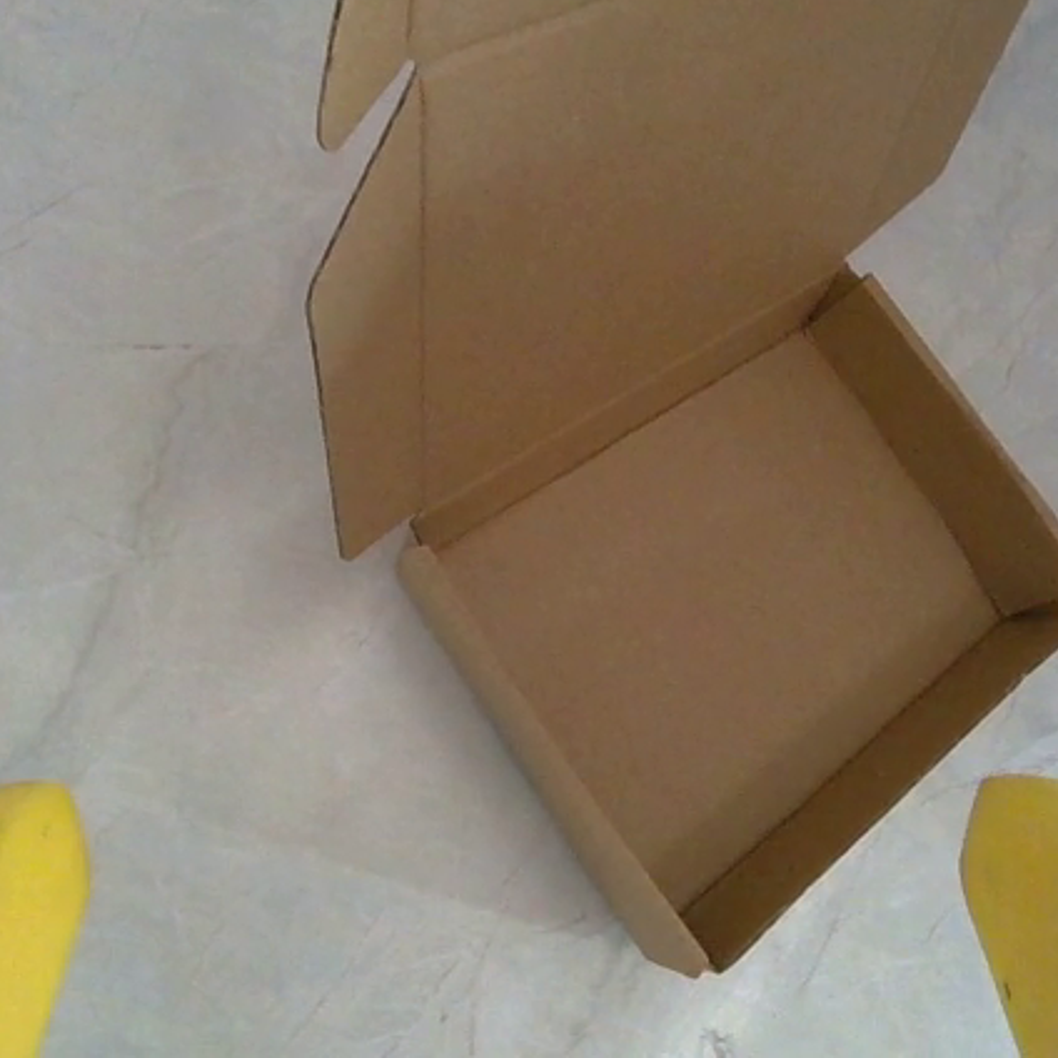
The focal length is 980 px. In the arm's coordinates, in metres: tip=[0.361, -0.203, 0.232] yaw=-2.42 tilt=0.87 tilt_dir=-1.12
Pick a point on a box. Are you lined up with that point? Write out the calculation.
Box: pixel (732, 565)
Spot straight below the gripper: (301, 843)
Gap right in the image ≈ 0.144 m
Gap up in the image ≈ 0.091 m
Image right, in the arm's axes = (cos(yaw), sin(yaw)) = (cos(-2.42), sin(-2.42)) = (-0.751, -0.661)
Image up, in the arm's axes = (-sin(yaw), cos(yaw)) = (0.661, -0.751)
Move = gap right × image right + gap up × image up = 0.144 × (-0.751, -0.661) + 0.091 × (0.661, -0.751) = (-0.048, -0.164) m
Target = tip + move = (0.361, -0.203) + (-0.048, -0.164) = (0.313, -0.367) m
Length of the move = √((-0.048)² + (-0.164)²) = 0.171 m
Lined up (within 0.02 m)? 0.171 ≥ 0.02, so no
